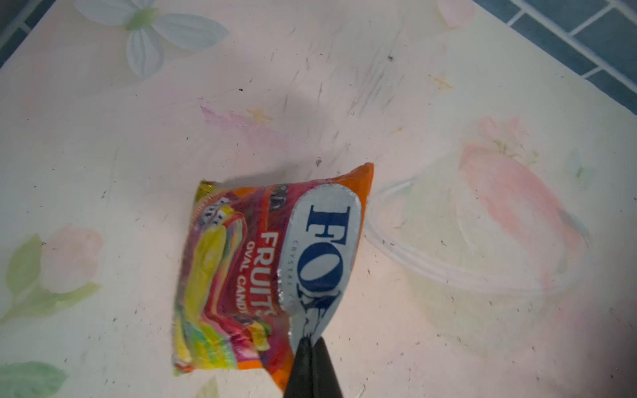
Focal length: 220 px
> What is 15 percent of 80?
12
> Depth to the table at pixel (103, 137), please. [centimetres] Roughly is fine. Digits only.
18
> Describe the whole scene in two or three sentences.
A shiny red, orange and yellow packet of fruit candy rests on a pale surface decorated with faded flowers and leaves. To its right is a see-through item with a curved, whitish rim. Dark gripper tips reach in at the bottom, and blue-grey tiles show in the upper corners.
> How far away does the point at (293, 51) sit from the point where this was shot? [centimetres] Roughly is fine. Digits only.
22
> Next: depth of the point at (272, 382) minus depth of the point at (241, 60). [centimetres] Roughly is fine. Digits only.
-3
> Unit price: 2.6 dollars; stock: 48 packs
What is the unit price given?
The unit price is 2.6 dollars.
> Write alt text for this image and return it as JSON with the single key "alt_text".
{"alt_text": "A red, orange and yellow candy packet on a pale surface printed with flowers, next to a see-through rounded item"}
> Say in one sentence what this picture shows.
A colourful candy packet lies on a pale floral surface, with a dark gripper reaching in from the bottom edge.
